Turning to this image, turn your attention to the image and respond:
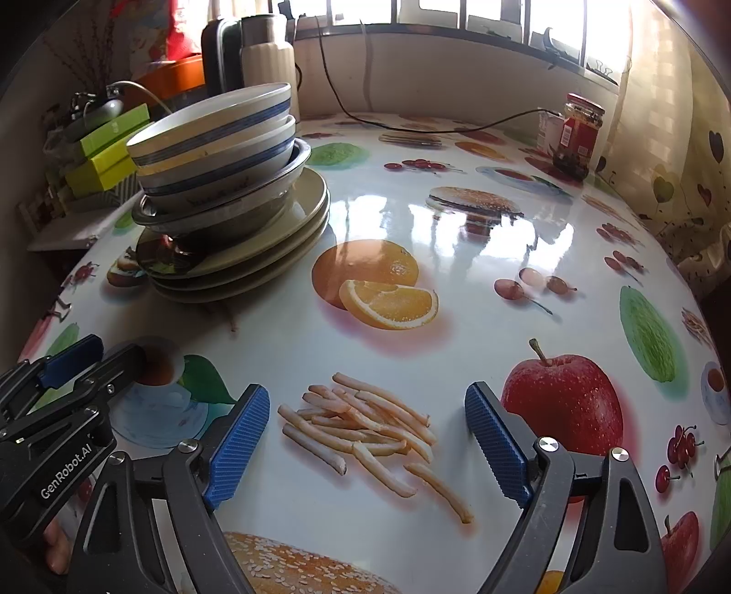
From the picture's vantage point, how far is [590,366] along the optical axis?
12.2cm

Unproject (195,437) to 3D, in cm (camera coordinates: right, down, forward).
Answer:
(-8.0, 6.0, 10.5)

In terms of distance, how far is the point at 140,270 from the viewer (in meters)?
0.186

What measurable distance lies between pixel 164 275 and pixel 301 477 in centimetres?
12.6

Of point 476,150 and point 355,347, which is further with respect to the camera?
point 476,150

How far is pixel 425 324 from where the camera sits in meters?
0.145

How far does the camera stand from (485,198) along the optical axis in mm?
236

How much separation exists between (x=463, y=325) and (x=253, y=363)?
0.111m

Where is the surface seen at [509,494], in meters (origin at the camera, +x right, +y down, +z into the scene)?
(0.043, 0.055, 0.062)

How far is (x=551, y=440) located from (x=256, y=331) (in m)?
0.143

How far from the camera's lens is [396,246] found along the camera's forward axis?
0.612ft

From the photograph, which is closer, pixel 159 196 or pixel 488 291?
pixel 159 196

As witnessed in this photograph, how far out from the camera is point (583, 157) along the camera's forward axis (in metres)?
0.282

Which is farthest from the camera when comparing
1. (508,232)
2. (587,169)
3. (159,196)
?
(587,169)

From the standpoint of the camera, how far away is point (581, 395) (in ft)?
0.367

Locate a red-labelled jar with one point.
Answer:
[578,133]

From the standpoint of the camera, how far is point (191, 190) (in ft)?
0.382

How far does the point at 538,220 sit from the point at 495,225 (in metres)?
0.058
